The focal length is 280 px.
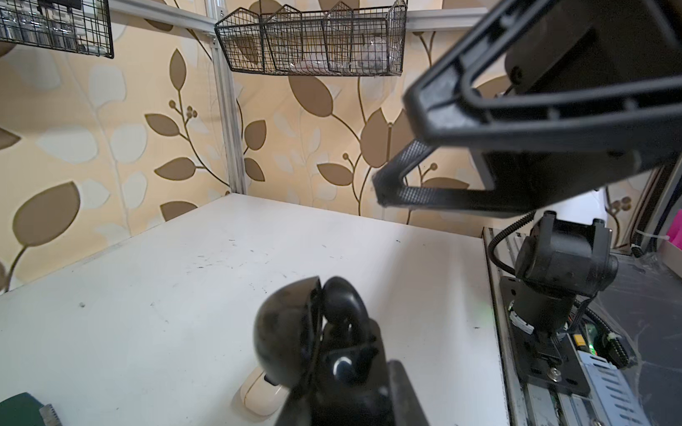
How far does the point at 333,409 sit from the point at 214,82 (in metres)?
0.86

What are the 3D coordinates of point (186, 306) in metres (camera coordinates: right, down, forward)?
(-0.221, 0.127, 0.408)

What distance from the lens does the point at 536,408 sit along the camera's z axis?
0.905 ft

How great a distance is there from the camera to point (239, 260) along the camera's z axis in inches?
20.36

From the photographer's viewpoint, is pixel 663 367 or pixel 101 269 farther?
pixel 101 269

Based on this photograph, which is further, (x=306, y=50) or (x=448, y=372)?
(x=306, y=50)

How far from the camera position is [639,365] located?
316 mm

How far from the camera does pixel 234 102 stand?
0.81m

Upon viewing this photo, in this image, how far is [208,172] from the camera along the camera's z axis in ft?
2.59

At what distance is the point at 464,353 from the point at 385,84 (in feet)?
1.77

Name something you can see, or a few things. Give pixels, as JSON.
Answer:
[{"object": "black case", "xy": [286, 335]}]

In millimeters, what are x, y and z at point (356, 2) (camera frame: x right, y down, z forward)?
(35, -425, 606)

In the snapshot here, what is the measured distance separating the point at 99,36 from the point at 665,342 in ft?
2.75

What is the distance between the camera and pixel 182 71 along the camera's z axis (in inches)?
26.94

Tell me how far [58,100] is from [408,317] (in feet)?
2.15

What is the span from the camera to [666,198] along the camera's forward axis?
19.40 inches

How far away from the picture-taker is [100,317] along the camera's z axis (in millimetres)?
391

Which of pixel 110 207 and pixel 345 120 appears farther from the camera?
pixel 345 120
